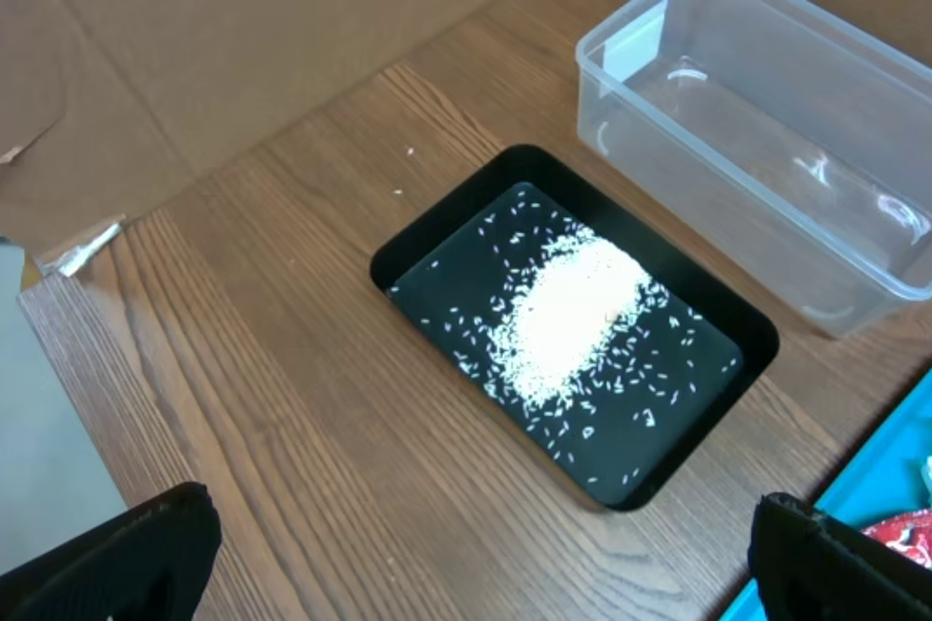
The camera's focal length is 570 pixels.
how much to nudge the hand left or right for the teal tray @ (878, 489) The horizontal offset in the image from the tool tip to the teal tray @ (878, 489) is 27.3 centimeters right.
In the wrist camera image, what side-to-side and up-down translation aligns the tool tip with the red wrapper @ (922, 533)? Pointing the fingers straight at the red wrapper @ (922, 533) calls for a shift of 28.0 centimeters right and 21.1 centimeters down.
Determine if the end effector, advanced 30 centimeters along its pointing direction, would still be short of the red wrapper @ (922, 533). no
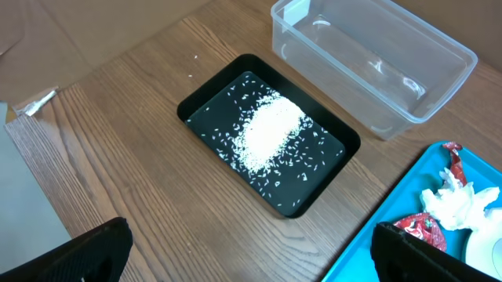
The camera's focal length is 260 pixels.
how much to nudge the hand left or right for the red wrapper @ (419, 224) The horizontal offset in the image from the tool tip to the red wrapper @ (419, 224) is 25.0 centimeters right.
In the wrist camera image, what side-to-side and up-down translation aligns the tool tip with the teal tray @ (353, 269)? Pointing the fingers straight at the teal tray @ (353, 269) calls for a shift of 14.9 centimeters right and 25.8 centimeters down.
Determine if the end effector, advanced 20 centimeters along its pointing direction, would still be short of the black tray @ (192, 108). yes
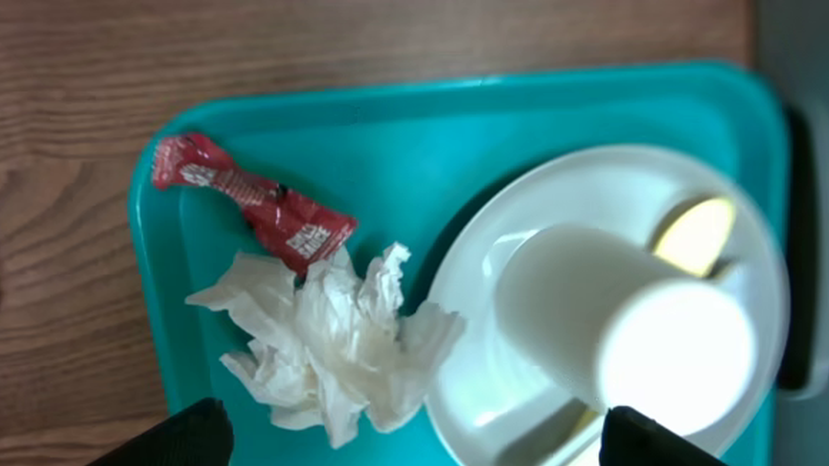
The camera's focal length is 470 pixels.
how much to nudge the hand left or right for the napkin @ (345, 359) The horizontal offset in the image from the tool tip to the napkin @ (345, 359) is 2.8 centimeters left.
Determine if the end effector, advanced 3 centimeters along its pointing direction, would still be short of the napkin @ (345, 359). yes
